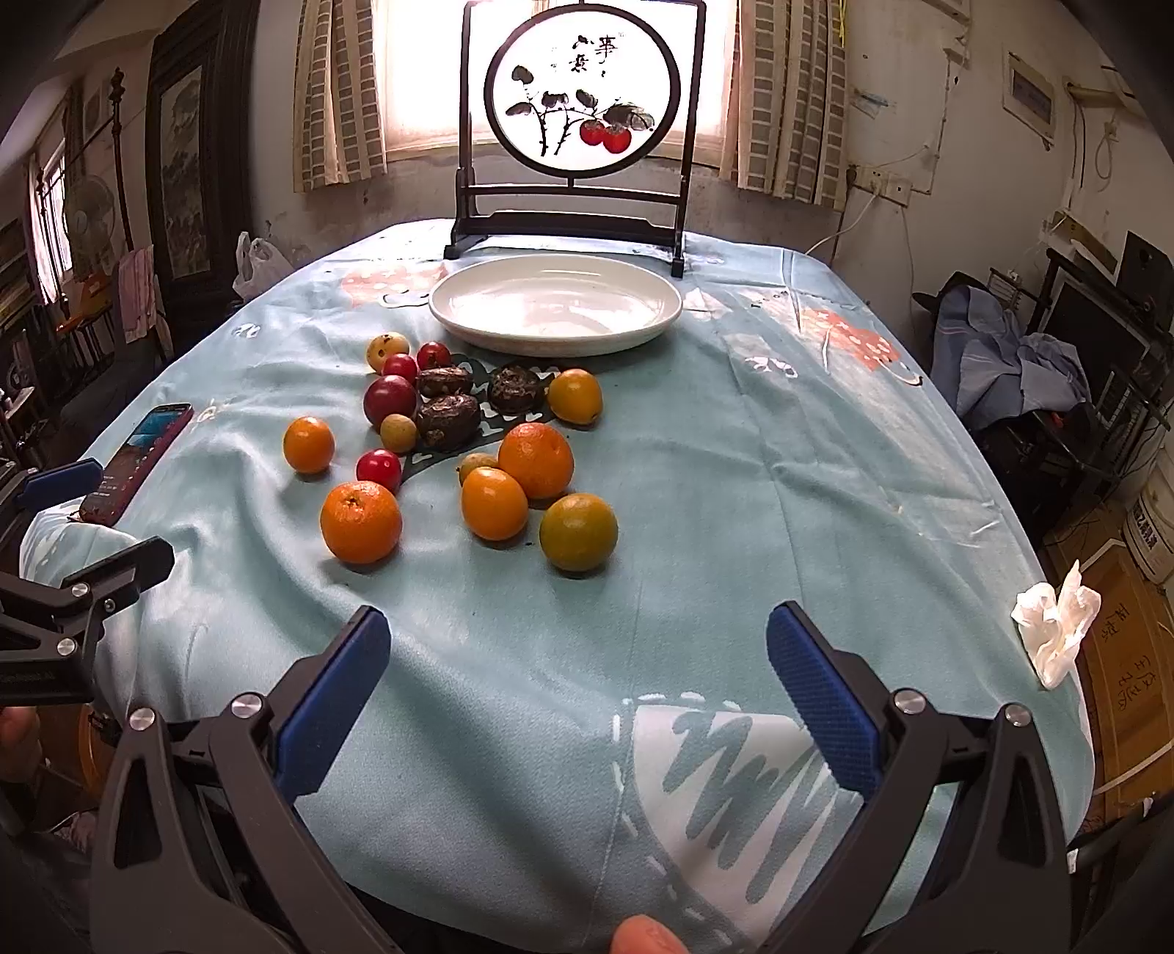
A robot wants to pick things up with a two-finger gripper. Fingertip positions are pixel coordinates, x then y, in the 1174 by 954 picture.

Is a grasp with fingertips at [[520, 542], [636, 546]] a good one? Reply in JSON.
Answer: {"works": true}

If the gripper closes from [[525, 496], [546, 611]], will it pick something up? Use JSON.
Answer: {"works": false, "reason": "slips"}

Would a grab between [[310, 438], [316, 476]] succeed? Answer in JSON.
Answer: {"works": true}

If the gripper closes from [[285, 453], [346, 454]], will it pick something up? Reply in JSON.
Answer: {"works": true}

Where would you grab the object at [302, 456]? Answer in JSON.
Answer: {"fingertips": [[262, 478], [362, 428]]}

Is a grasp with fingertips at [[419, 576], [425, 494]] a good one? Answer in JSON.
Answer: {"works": false, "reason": "misses"}

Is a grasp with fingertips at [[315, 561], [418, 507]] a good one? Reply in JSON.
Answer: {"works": true}

